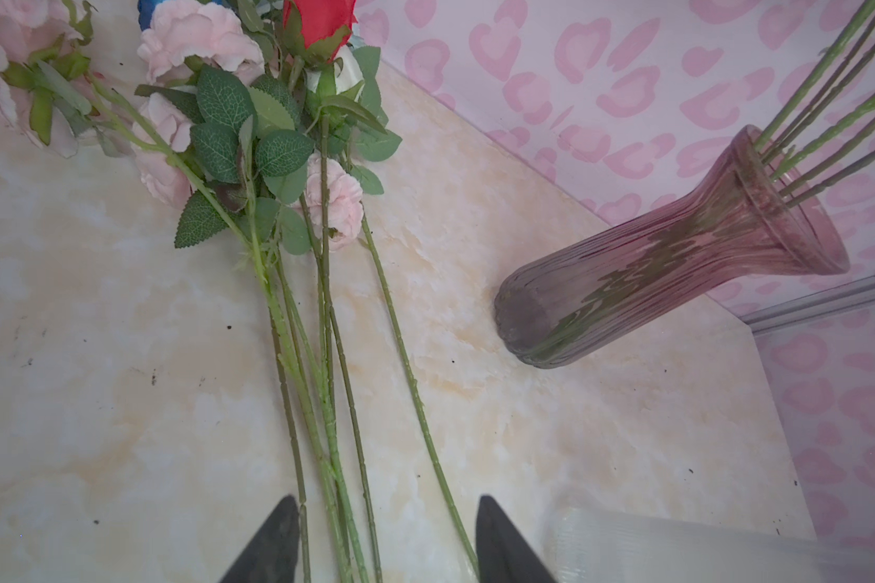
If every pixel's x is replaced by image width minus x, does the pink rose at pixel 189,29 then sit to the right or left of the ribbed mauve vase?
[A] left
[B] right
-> B
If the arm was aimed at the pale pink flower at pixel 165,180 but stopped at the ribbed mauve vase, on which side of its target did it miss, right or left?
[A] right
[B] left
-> A
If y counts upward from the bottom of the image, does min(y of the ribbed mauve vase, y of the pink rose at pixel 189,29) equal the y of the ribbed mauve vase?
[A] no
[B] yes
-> B
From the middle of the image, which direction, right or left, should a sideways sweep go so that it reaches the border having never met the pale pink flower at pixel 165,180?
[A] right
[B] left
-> A
